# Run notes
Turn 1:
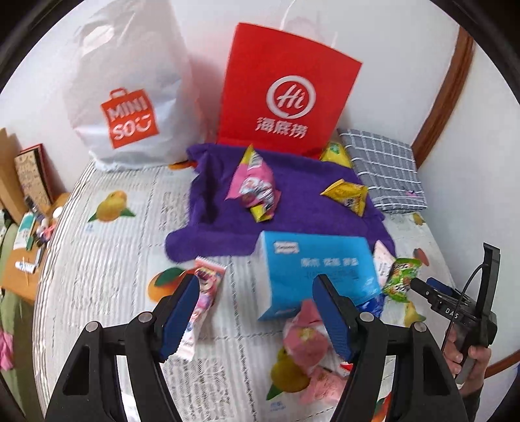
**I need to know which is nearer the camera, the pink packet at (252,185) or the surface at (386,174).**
The pink packet at (252,185).

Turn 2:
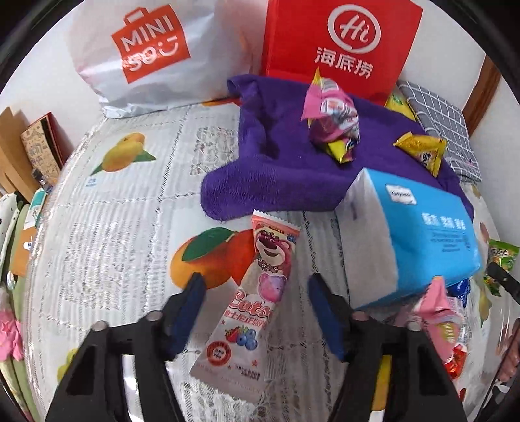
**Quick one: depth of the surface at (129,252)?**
13.2 cm.

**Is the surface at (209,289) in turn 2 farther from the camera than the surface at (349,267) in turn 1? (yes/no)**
No.

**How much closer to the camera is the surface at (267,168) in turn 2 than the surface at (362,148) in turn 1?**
30.4 cm.

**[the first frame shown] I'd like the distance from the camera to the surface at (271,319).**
21.5 cm.

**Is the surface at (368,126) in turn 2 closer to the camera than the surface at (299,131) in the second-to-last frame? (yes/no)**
Yes.

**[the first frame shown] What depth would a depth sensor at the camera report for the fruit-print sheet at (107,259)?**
20.8 cm.

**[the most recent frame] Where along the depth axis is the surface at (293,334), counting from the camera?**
11.8 cm.

